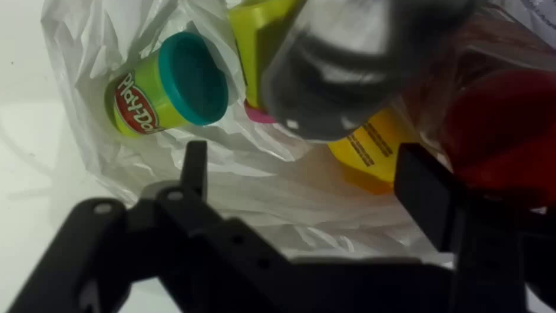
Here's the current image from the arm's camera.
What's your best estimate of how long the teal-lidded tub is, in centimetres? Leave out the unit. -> 6
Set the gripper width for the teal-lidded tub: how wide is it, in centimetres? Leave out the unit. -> 4
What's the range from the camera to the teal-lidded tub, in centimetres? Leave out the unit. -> 21
